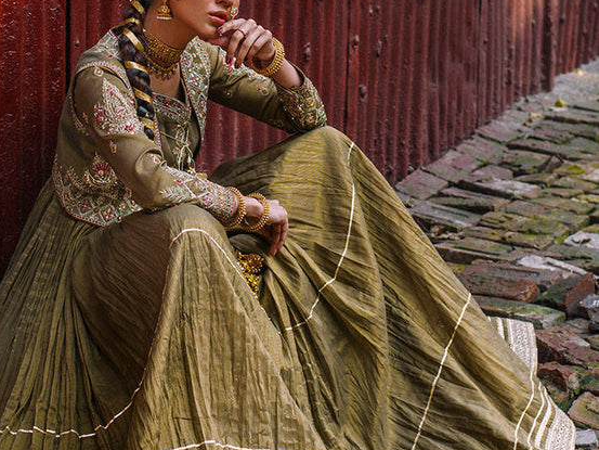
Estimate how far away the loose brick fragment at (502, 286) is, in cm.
512.5
